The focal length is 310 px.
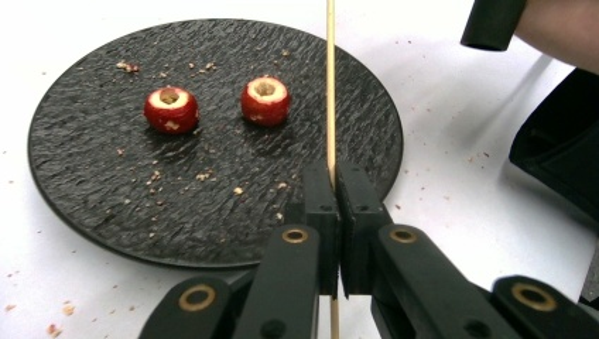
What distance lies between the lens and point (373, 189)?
0.086 meters

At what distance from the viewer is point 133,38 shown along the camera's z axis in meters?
0.219

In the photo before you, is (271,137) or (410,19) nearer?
(271,137)

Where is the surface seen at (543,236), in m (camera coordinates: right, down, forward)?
(0.144, 0.040, 0.180)

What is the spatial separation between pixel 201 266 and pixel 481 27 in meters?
0.179

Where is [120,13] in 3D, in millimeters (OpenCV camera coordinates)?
(-164, -143, 278)

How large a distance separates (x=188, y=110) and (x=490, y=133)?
0.220 meters

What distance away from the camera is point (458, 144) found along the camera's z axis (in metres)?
0.223

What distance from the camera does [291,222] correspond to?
0.084 metres

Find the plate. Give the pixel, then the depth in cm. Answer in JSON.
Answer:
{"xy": [212, 175], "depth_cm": 16.7}

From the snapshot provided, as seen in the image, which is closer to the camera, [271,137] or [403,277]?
[403,277]

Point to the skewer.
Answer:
(329, 78)

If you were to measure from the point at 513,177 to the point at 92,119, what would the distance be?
10.58 inches

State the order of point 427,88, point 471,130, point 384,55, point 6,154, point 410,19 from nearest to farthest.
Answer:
point 6,154 → point 471,130 → point 427,88 → point 384,55 → point 410,19

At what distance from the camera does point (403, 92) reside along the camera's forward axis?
0.839ft

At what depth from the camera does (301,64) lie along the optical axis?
0.776 ft

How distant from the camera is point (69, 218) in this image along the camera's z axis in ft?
0.421

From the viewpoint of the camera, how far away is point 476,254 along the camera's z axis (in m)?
0.167

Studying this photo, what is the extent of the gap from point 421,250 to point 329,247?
2.3cm
